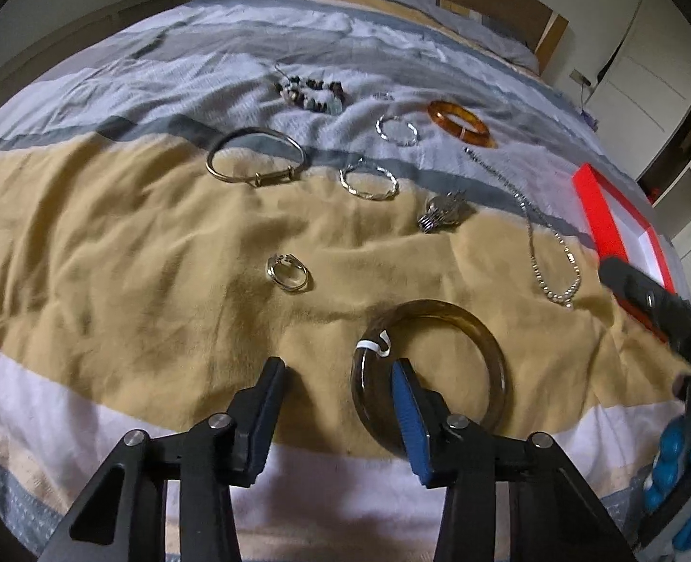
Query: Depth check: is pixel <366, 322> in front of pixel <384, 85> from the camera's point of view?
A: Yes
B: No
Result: A: Yes
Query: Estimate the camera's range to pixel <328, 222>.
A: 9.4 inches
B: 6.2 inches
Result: B: 6.2 inches
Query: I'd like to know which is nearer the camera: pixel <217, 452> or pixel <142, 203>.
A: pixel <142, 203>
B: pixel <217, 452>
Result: B: pixel <217, 452>
